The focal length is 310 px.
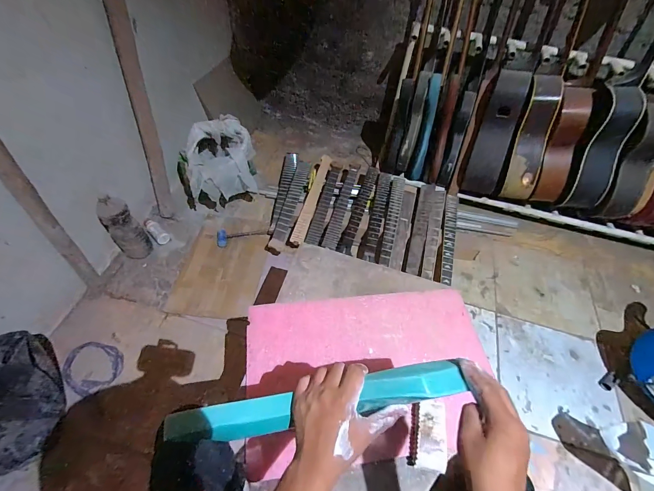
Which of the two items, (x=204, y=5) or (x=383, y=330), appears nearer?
(x=383, y=330)

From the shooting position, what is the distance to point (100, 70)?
39.79 inches

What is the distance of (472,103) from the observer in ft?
4.23

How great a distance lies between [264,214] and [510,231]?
1123mm

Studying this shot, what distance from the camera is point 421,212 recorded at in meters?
1.37

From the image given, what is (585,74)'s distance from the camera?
3.825 feet

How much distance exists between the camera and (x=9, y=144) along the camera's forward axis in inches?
32.33

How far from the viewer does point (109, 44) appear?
100.0 centimetres

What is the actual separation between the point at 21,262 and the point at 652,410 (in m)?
1.97

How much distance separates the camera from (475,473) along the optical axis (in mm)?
332

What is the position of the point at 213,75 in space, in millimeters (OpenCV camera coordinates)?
(-559, -834, 1527)

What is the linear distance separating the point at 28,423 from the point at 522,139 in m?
1.86

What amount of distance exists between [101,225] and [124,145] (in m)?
0.31

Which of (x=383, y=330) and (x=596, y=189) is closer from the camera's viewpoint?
(x=383, y=330)

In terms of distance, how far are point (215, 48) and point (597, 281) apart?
2007 millimetres

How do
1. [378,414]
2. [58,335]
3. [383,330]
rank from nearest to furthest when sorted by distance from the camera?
[378,414]
[383,330]
[58,335]

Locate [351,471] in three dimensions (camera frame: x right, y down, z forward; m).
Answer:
(0.044, 0.410, 0.562)

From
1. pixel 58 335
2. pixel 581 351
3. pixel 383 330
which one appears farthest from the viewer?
pixel 581 351

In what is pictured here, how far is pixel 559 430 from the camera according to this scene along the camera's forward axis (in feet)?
3.24

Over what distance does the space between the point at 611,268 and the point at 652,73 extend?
2.503 ft

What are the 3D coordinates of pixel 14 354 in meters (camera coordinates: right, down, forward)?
(-0.797, 0.277, 0.793)

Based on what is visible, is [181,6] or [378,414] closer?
[378,414]

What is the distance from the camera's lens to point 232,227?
4.458ft
